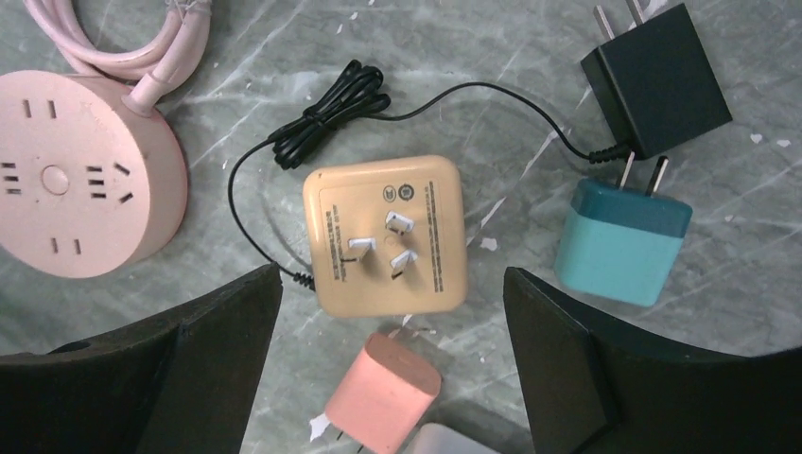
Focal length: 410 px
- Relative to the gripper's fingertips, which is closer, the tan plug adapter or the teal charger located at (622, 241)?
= tan plug adapter
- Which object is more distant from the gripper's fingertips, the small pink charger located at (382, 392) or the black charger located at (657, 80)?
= black charger
